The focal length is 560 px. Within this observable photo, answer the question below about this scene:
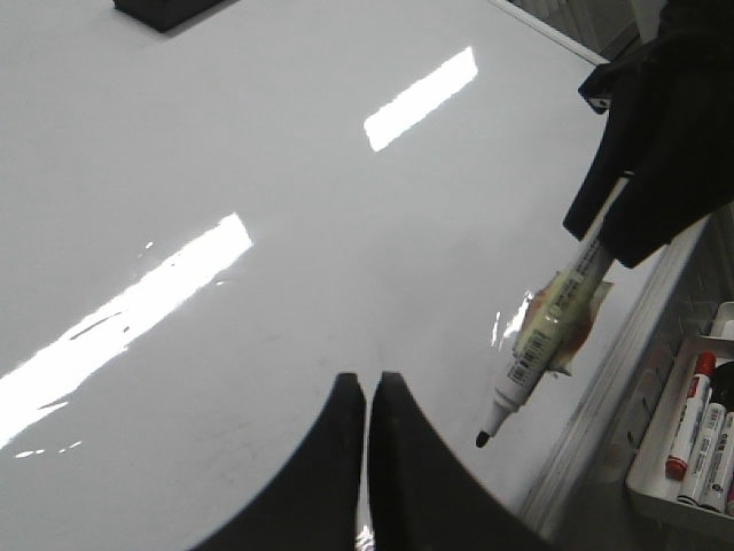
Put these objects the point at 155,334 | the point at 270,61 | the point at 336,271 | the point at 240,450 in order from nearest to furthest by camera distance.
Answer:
the point at 240,450 < the point at 155,334 < the point at 336,271 < the point at 270,61

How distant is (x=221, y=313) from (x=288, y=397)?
5.8 centimetres

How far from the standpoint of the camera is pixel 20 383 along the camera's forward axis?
0.254 metres

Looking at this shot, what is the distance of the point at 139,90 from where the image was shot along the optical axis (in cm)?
38.9

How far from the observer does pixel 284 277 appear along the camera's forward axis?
326 millimetres

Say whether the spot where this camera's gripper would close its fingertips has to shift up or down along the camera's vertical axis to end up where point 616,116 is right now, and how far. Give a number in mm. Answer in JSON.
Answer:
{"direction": "up", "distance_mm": 92}

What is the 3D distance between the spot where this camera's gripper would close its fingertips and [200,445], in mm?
171

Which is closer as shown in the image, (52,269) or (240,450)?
(240,450)

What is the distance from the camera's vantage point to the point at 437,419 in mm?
298

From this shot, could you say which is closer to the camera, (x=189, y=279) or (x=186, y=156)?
(x=189, y=279)

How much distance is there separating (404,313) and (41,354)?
18.6 cm

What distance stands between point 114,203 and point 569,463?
0.290 m

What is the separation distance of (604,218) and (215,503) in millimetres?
204

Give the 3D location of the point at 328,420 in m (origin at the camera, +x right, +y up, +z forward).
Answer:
(-0.006, -0.027, 0.090)

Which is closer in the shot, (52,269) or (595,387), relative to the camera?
(52,269)

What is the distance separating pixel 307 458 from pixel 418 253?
0.949ft

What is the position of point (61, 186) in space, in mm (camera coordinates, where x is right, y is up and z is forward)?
(-173, 37, 322)

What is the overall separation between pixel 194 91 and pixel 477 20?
1.032ft

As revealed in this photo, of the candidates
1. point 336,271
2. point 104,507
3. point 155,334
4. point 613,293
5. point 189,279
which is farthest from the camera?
point 613,293

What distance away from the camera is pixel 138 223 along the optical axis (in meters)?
0.321

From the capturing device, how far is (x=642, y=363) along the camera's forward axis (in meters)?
0.372

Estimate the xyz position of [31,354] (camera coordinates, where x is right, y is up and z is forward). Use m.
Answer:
(-0.155, -0.047, 0.263)

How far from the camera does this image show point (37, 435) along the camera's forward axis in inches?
9.62

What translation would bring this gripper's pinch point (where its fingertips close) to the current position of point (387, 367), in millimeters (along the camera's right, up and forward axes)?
(11, -30, 192)

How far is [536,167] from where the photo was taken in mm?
455

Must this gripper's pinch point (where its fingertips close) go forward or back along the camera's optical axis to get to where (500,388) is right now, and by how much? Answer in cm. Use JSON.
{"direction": "forward", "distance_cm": 12.4}

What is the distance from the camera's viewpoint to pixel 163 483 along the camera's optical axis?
0.808ft
